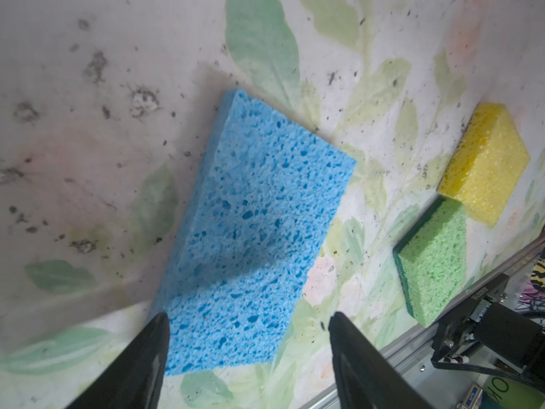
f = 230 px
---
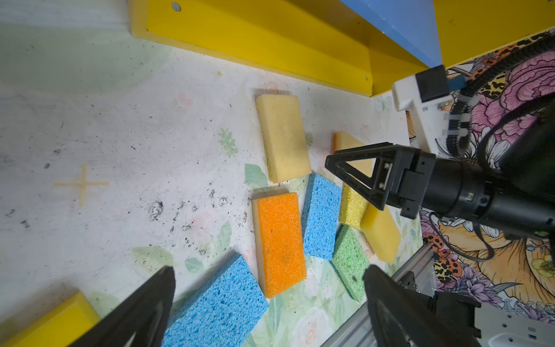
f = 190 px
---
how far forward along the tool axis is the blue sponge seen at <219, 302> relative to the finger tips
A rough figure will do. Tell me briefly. It's 6 cm.
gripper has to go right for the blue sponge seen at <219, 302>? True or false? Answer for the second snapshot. False
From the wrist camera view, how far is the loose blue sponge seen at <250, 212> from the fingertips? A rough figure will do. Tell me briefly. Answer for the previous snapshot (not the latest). 4 cm in a straight line.
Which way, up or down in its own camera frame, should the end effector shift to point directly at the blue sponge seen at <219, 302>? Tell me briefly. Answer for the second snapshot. Down, as the camera sees it.
